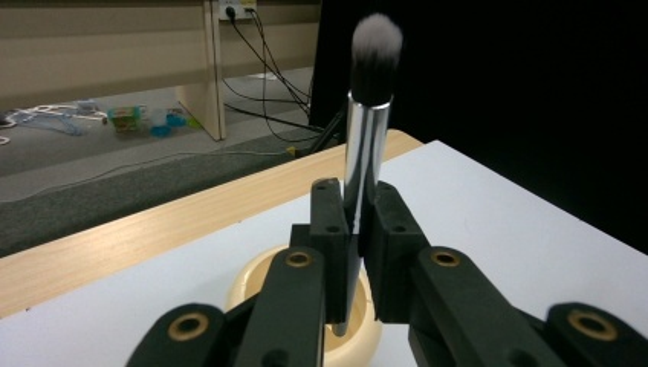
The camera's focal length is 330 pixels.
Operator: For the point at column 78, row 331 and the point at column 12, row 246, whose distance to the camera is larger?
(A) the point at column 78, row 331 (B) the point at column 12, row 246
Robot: (B)
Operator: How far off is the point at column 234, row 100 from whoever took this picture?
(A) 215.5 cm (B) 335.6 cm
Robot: (A)
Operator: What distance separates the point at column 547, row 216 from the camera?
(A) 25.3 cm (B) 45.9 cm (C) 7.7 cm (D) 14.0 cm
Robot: (B)
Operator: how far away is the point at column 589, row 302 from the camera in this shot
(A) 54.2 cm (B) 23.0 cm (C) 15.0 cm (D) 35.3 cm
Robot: (D)
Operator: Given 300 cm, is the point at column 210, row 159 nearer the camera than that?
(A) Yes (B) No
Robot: (A)
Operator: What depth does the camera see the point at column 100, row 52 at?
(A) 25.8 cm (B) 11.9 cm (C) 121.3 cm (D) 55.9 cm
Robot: (C)
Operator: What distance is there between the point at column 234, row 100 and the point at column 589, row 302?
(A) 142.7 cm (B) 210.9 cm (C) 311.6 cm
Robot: (B)
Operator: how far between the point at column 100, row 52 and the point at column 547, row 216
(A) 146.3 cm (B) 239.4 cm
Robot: (A)
